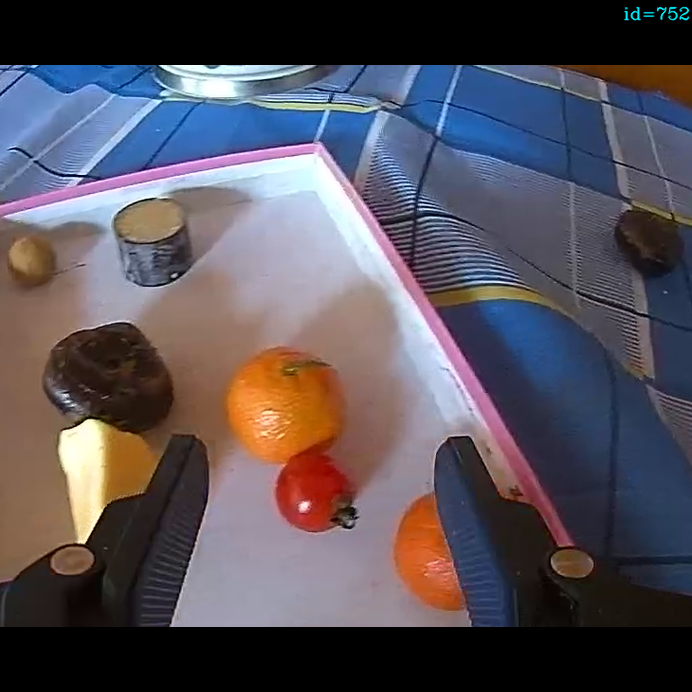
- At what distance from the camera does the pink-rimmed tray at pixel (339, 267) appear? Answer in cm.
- Its depth is about 27.3cm.
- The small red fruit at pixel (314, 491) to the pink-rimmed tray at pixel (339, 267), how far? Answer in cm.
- ~12.6cm
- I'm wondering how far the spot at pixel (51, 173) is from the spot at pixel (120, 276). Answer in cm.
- 11.9cm or so.
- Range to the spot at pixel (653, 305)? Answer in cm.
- 28.5cm, roughly.
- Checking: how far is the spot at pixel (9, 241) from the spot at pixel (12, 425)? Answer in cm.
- Somewhere around 10.6cm.
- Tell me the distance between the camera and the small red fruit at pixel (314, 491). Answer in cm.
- Estimated at 17.8cm.
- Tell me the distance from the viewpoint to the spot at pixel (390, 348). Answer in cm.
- 24.4cm, roughly.
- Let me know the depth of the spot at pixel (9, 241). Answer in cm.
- The spot at pixel (9, 241) sits about 25.7cm away.
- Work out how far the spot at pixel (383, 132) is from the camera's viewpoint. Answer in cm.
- Roughly 33.4cm from the viewpoint.
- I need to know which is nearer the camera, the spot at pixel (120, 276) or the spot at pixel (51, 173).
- The spot at pixel (120, 276) sits closer.
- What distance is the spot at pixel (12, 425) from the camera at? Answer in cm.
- Around 20.6cm.
